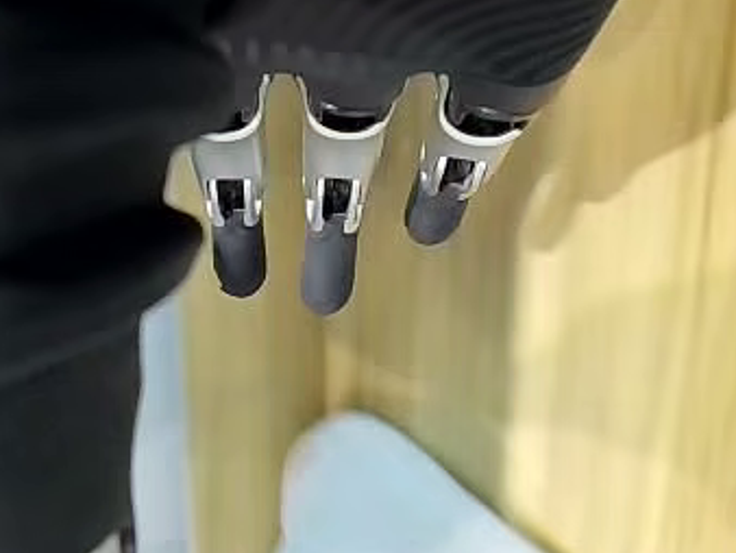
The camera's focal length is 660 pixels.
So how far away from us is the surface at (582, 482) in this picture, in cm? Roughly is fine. 18 cm.
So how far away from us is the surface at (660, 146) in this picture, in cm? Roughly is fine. 15 cm.
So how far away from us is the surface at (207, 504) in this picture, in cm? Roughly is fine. 33 cm.
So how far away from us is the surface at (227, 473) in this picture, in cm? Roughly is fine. 33 cm.
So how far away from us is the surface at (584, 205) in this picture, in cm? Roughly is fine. 17 cm.
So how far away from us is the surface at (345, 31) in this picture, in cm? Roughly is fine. 7 cm.
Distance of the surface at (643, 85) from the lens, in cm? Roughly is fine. 15 cm.
